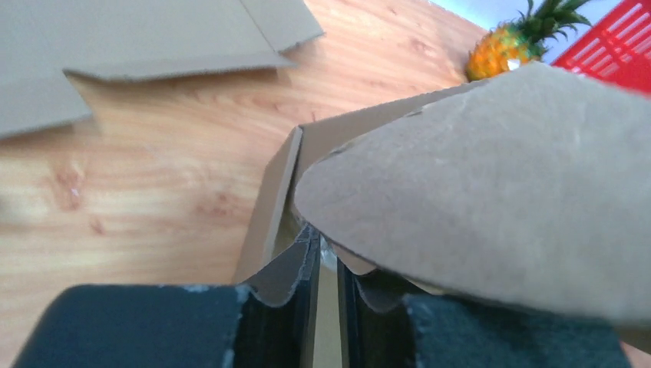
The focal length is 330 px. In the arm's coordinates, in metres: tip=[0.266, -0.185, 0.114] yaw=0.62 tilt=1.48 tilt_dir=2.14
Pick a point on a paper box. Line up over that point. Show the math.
Paper box: pixel (123, 40)
Going straight down, the gripper lands at: (252, 285)
Gap right in the image ≈ -0.131 m
Gap up in the image ≈ 0.169 m
Image right, in the arm's axes = (cos(yaw), sin(yaw)) = (cos(0.62), sin(0.62)) = (0.814, 0.581)
Image up, in the arm's axes = (-sin(yaw), cos(yaw)) = (-0.581, 0.814)
Move = gap right · image right + gap up · image up = -0.131 · (0.814, 0.581) + 0.169 · (-0.581, 0.814) = (-0.205, 0.061) m
Target = tip + move = (0.266, -0.185) + (-0.205, 0.061) = (0.061, -0.124) m
Length of the move = √((-0.205)² + 0.061²) = 0.214 m
Lined up before moving (within 0.02 m)? 0.214 ≥ 0.02, so no
